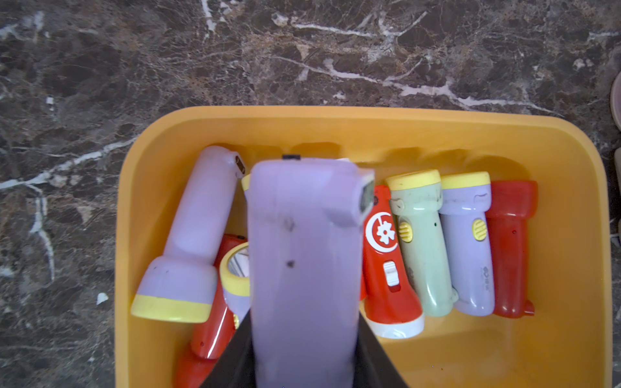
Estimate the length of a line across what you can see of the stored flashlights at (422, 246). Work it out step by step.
True size ≈ 11.7 cm
Edge pixels: (412, 173), (433, 316)
Size in the image = √((433 - 412)² + (316 - 173)²) = 145 px
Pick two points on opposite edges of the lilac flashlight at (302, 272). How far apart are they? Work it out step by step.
True size ≈ 3.4 cm
Edge pixels: (249, 272), (361, 272)
Size in the image = 361 - 249 = 112 px
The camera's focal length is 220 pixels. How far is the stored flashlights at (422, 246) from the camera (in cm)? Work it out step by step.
Depth = focal length × true size / size in the image = 220 × 11.7 / 145 = 17.8 cm
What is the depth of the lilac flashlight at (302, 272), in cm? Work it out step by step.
Depth = focal length × true size / size in the image = 220 × 3.4 / 112 = 6.7 cm
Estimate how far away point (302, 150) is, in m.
0.199
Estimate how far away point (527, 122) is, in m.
0.160
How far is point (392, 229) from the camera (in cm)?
18.6
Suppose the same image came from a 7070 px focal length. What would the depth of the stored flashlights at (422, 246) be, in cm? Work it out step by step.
Depth = focal length × true size / size in the image = 7070 × 11.7 / 145 = 570.5 cm
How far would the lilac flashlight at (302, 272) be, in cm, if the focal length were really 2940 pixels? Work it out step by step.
Depth = focal length × true size / size in the image = 2940 × 3.4 / 112 = 89.2 cm
